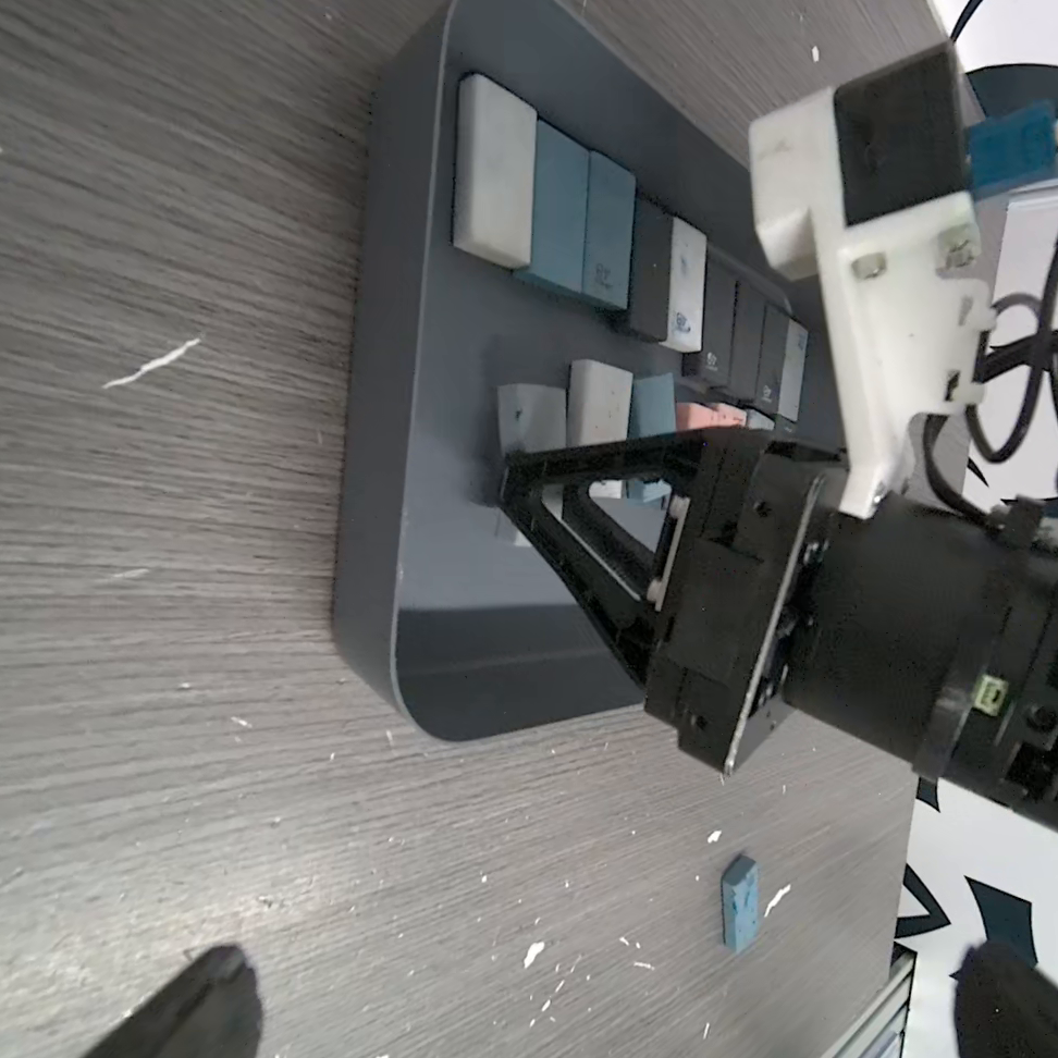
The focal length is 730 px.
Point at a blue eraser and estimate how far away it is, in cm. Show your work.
Pixel: (737, 886)
Edge pixels: (738, 856), (741, 951)
Apparent span = √((741 − 738)² + (951 − 856)²) = 95 px
Actual span ≈ 5.5 cm
Depth = focal length × actual span / apparent span = 730 × 5.5 / 95 = 42.3 cm
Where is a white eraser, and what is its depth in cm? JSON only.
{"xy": [497, 124], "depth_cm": 21.6}
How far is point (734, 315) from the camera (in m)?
0.33
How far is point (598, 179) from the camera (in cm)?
24.9
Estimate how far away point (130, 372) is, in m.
0.16
